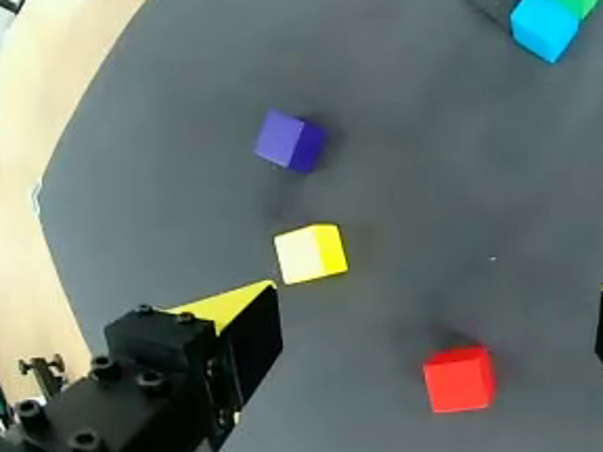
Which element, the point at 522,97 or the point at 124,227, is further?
the point at 124,227

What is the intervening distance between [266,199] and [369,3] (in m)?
0.157

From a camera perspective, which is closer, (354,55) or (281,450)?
(354,55)

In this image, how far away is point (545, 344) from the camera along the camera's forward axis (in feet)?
0.716

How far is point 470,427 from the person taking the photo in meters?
0.243

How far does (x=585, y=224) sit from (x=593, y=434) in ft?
0.433

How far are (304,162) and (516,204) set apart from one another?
13.6 centimetres

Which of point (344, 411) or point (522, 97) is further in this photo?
point (344, 411)

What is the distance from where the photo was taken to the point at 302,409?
1.007ft

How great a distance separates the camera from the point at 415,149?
259mm

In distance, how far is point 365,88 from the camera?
0.277 meters

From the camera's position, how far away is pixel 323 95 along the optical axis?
29.4 centimetres

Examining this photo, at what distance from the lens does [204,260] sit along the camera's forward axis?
0.352m

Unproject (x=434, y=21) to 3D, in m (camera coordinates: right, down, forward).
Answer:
(0.082, -0.131, 0.251)

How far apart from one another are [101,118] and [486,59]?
0.395 meters

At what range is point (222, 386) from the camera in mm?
91

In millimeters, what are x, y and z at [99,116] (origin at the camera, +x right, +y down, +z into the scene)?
(-230, -104, 444)

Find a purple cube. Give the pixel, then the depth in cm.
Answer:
(287, 143), 27.4 cm
